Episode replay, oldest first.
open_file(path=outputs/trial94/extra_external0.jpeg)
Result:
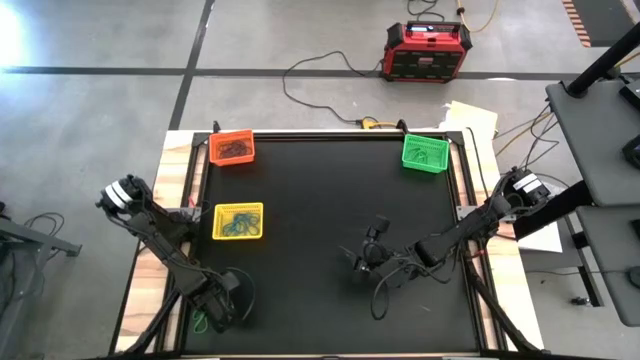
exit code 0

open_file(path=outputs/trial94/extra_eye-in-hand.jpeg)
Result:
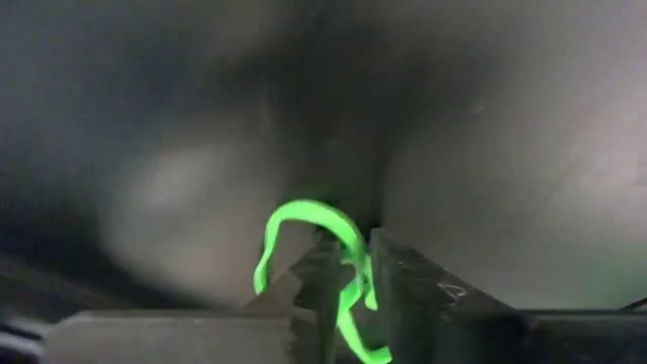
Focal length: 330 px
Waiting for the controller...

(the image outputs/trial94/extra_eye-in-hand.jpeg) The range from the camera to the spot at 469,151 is 98 millimeters.
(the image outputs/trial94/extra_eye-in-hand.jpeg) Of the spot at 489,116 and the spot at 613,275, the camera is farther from the spot at 613,275.
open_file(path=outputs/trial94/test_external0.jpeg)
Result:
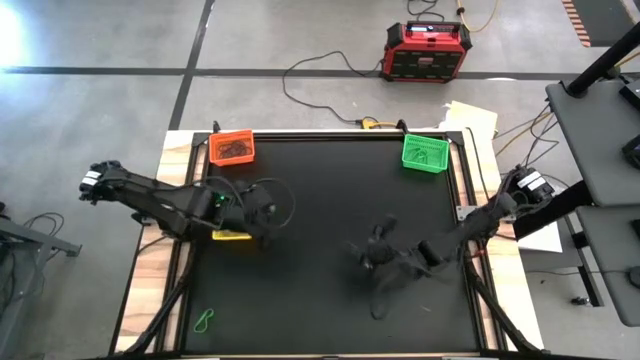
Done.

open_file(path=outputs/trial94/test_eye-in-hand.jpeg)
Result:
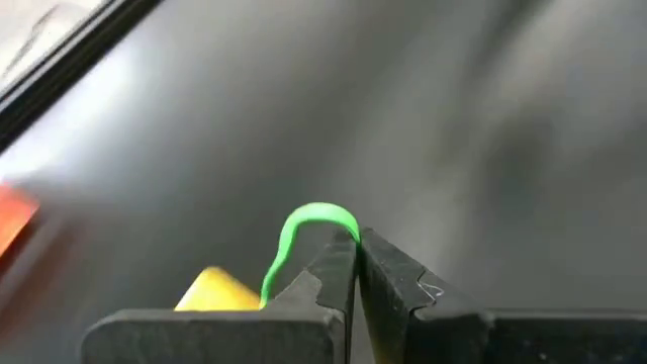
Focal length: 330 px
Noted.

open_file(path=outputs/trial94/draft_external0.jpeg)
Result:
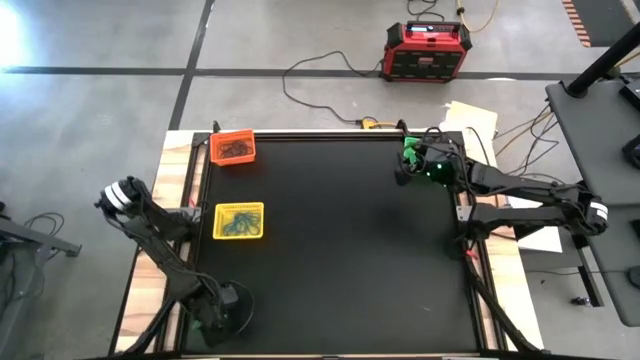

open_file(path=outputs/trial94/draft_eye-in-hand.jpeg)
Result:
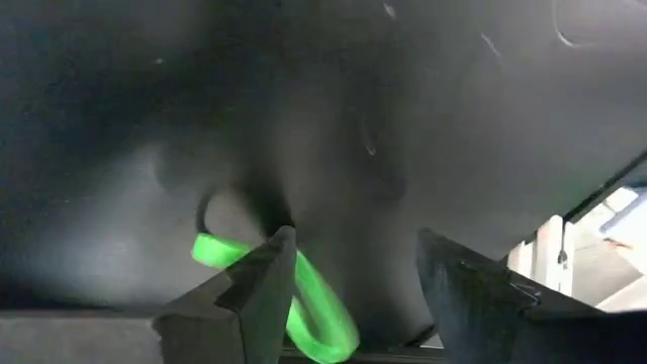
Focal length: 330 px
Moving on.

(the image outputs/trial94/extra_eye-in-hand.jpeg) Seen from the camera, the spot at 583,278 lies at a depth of 144 millimeters.
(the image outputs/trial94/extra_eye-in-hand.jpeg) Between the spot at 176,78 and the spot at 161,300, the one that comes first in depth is the spot at 176,78.
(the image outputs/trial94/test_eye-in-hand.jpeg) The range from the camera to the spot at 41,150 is 326 millimeters.
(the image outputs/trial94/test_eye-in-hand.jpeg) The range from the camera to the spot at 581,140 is 313 millimeters.
